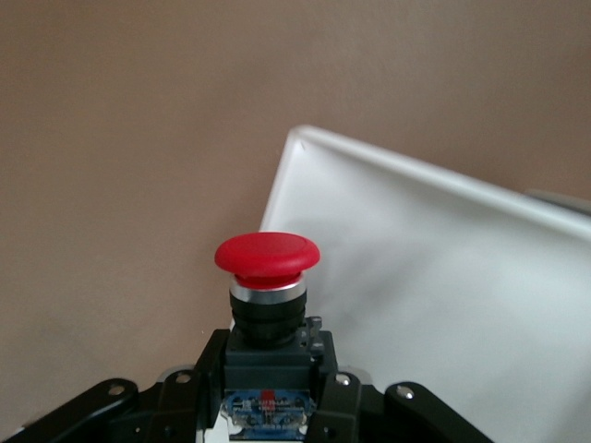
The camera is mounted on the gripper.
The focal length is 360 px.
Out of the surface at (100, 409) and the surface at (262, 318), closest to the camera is the surface at (100, 409).
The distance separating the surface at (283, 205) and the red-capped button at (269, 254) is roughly 85 mm.
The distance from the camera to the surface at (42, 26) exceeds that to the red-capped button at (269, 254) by 226 mm.
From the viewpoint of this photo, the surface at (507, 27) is 297 mm away.
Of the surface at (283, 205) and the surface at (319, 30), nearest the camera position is the surface at (283, 205).
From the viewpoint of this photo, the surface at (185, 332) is 412 mm away.
